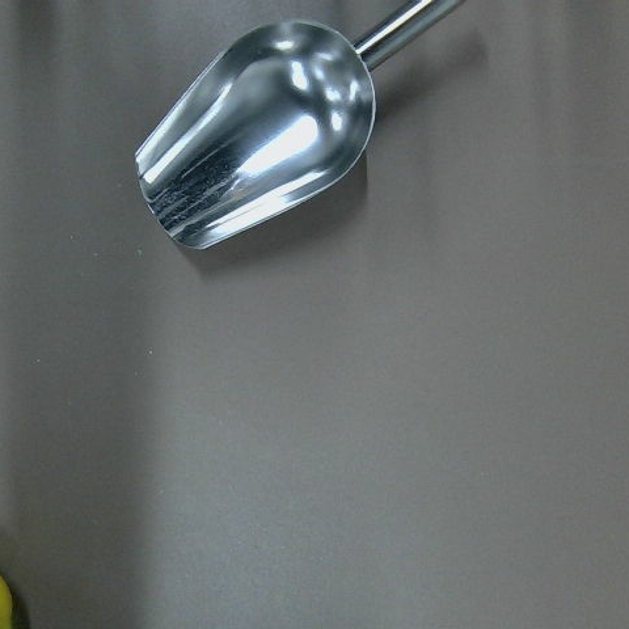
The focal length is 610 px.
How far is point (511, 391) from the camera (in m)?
0.372
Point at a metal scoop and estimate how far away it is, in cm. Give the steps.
Position in the image: (262, 131)
Edge pixels: (237, 39), (357, 159)
Size in the image = sqrt((357 - 237)^2 + (159 - 39)^2) = 170 px
Physical size: about 9.4 cm
Distance from the camera = focal length * physical size / size in the image = 610 * 9.4 / 170 = 33.7 cm
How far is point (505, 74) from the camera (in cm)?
37.0
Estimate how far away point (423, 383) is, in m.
0.373
